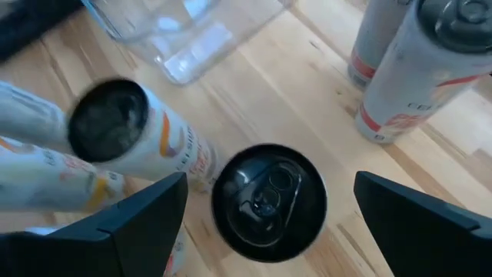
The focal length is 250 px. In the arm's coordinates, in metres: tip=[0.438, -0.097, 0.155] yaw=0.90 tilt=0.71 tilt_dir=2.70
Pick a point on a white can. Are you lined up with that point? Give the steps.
White can: pixel (31, 116)
Spot straight below the gripper: (277, 184)
Gap right in the image ~ -0.255 m
Gap up in the image ~ 0.085 m
Image right, in the arm's axes = (cos(yaw), sin(yaw)) = (cos(0.90), sin(0.90)) = (0.622, 0.783)
Image up, in the arm's axes = (-sin(yaw), cos(yaw)) = (-0.783, 0.622)
Move = gap right * image right + gap up * image up = -0.255 * (0.622, 0.783) + 0.085 * (-0.783, 0.622) = (-0.225, -0.147) m
New position = tip + move = (0.438, -0.097) + (-0.225, -0.147) = (0.213, -0.244) m
Distance to move = sqrt((-0.225)**2 + (-0.147)**2) = 0.269 m
Lined up (within 0.02 m)? 0.269 >= 0.02, so no
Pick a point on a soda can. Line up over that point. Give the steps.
Soda can: pixel (131, 135)
Spot straight below the gripper: (277, 184)
Gap right in the image ~ -0.083 m
Gap up in the image ~ 0.030 m
Image right, in the arm's axes = (cos(yaw), sin(yaw)) = (cos(0.90), sin(0.90)) = (0.622, 0.783)
Image up, in the arm's axes = (-sin(yaw), cos(yaw)) = (-0.783, 0.622)
Move = gap right * image right + gap up * image up = -0.083 * (0.622, 0.783) + 0.030 * (-0.783, 0.622) = (-0.075, -0.046) m
New position = tip + move = (0.438, -0.097) + (-0.075, -0.046) = (0.363, -0.143) m
Distance to move = sqrt((-0.075)**2 + (-0.046)**2) = 0.088 m
Lined up to begin with (within 0.02 m)? 0.088 >= 0.02, so no
